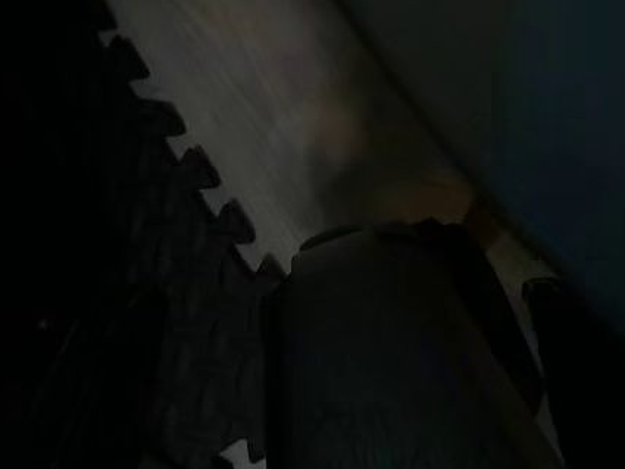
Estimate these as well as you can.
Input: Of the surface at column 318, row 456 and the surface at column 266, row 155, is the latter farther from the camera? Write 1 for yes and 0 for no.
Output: 1
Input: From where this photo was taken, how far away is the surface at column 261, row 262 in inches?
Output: approx. 18.8 inches
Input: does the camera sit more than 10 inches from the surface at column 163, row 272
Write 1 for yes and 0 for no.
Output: 1
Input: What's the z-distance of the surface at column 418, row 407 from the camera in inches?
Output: approx. 3.5 inches
